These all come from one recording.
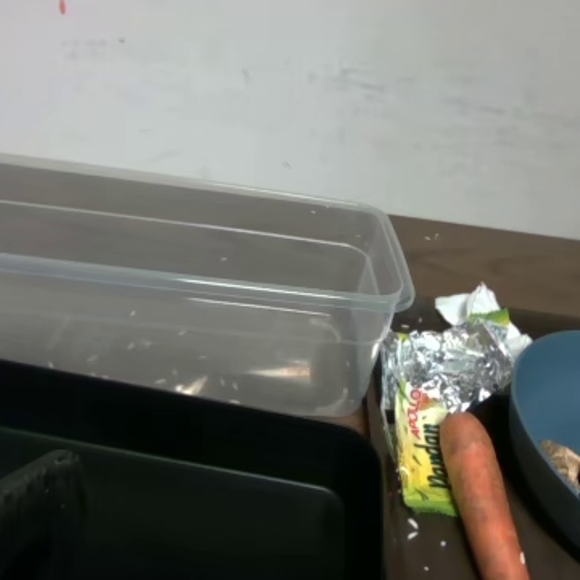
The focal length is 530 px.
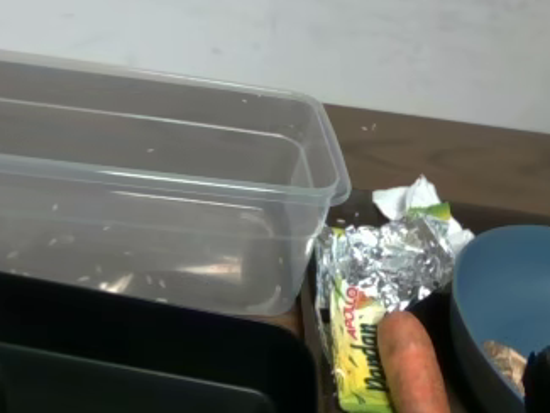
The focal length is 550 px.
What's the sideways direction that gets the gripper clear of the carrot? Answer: Left
